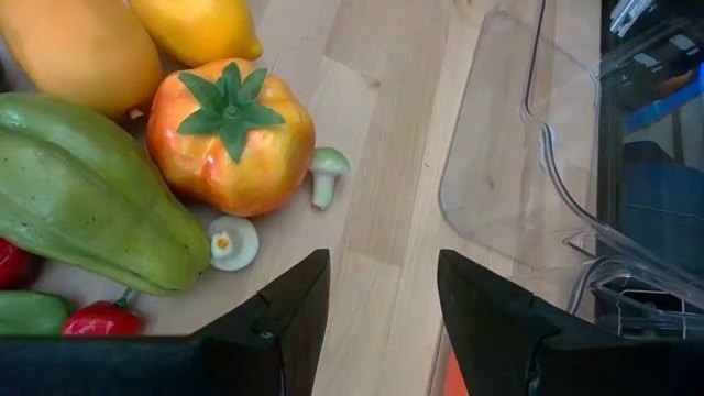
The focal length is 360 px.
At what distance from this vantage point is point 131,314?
169mm

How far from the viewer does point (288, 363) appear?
0.063 metres

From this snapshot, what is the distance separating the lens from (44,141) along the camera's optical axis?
12.7 cm

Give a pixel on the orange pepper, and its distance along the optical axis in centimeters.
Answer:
(230, 139), 15.9 centimeters

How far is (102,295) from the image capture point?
7.12 inches

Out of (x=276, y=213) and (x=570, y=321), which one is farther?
(x=276, y=213)

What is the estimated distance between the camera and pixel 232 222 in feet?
0.628

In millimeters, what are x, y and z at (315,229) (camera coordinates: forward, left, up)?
(229, 26, -18)

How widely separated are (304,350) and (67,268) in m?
0.170

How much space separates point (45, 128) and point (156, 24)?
86 mm

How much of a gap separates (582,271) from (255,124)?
0.300m

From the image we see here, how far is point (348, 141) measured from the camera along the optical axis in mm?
251

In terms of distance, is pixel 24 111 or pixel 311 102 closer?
pixel 24 111

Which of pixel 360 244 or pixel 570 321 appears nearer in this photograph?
pixel 570 321

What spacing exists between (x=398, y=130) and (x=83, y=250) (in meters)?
0.205

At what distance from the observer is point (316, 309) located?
0.271ft

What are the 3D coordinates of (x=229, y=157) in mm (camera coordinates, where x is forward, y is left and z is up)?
(159, 56, 20)

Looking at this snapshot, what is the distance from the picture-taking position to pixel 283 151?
0.550 feet
